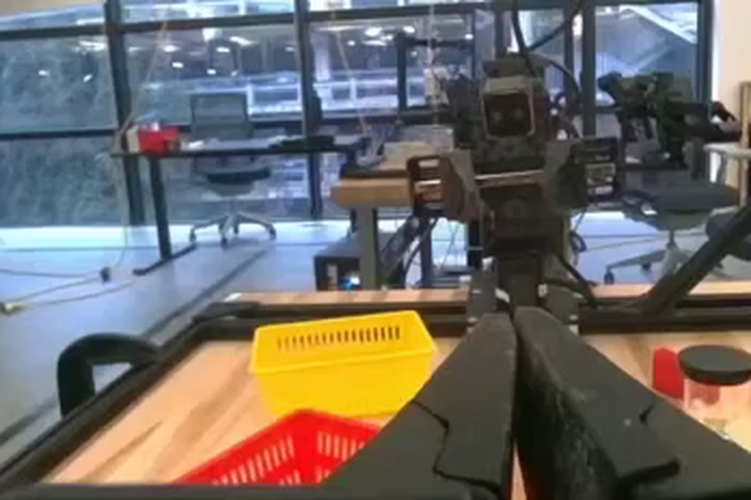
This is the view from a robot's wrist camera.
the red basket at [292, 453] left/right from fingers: 11.9 cm left
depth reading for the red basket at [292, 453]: 46.6 cm
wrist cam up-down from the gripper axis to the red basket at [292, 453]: 24.9 cm down
